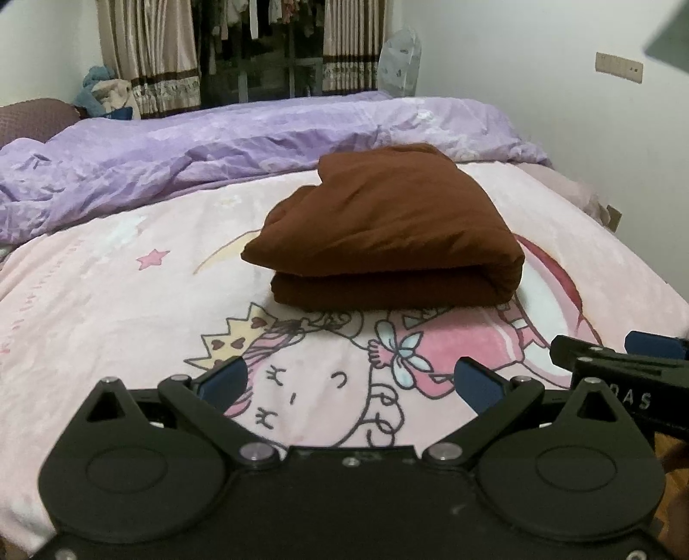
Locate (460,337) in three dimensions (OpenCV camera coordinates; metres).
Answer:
(0.104, 0.055, 0.297)

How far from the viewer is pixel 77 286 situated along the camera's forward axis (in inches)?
13.40

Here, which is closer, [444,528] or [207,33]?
[444,528]

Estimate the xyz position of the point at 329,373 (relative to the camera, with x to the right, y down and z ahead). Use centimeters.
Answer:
(-1.9, 7.9, 26.3)

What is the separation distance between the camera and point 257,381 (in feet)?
0.831

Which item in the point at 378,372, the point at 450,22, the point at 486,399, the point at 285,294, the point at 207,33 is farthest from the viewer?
the point at 207,33

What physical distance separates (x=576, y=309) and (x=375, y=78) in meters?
2.684

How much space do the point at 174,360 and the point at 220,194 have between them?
40.8 centimetres

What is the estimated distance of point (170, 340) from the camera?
0.919 feet

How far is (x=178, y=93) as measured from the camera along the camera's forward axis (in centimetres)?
185.3

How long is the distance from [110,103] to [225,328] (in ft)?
8.381

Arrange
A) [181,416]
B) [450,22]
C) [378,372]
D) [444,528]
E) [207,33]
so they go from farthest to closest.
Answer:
[207,33] → [450,22] → [378,372] → [181,416] → [444,528]

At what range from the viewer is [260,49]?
8.553ft

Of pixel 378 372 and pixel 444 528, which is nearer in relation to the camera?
pixel 444 528

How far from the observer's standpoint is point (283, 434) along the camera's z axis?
21.6 cm

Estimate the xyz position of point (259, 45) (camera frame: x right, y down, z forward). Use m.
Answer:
(-0.949, -2.398, 2.564)

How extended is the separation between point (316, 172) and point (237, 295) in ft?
1.340

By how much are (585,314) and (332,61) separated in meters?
2.632

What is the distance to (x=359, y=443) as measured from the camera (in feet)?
0.701

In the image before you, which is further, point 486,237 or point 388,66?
point 388,66

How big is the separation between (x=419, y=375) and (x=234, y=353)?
0.166m

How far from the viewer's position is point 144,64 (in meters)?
1.600

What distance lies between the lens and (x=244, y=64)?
8.973 feet
